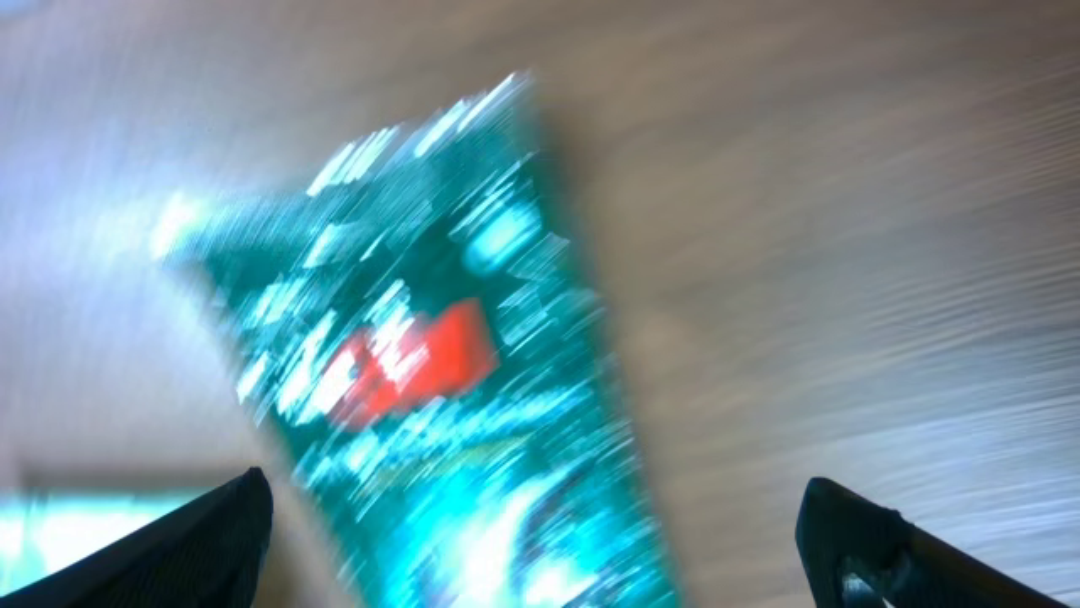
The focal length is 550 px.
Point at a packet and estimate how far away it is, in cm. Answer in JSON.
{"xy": [407, 301], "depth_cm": 20.0}
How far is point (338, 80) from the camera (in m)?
0.199
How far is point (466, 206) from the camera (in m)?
0.195
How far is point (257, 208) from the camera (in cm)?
20.8
